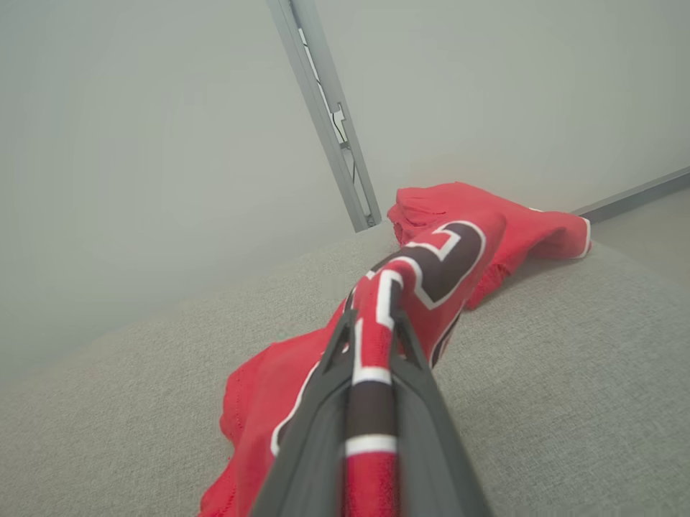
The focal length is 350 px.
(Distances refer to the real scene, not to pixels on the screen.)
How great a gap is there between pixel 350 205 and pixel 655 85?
2.272 feet

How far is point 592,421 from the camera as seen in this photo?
18.5cm

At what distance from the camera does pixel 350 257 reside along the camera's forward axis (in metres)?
0.47

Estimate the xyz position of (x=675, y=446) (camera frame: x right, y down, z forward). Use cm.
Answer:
(16.9, 9.6, 15.9)

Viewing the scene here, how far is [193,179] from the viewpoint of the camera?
713mm

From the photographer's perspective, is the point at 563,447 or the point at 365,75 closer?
the point at 563,447

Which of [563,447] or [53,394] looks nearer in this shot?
[563,447]

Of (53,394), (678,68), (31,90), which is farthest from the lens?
(678,68)

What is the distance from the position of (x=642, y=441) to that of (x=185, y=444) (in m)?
0.30

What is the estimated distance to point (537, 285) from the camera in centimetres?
29.6

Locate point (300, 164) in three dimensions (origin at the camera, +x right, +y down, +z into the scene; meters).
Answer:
(-0.087, -0.187, 0.732)

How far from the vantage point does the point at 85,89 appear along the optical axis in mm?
633

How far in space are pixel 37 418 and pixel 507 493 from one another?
48.1 cm

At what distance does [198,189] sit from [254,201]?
0.347 feet

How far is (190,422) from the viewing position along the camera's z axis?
290 millimetres

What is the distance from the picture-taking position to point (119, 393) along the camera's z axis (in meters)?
0.37

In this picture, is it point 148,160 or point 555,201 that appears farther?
point 555,201

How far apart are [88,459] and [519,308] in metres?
0.38

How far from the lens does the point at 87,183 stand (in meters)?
0.69

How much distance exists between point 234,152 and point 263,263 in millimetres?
228

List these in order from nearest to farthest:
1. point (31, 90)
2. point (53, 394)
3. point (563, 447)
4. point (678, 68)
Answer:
point (563, 447) < point (53, 394) < point (31, 90) < point (678, 68)

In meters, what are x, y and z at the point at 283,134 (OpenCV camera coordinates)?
(-0.116, -0.235, 0.707)

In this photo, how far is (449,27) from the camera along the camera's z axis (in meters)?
0.67
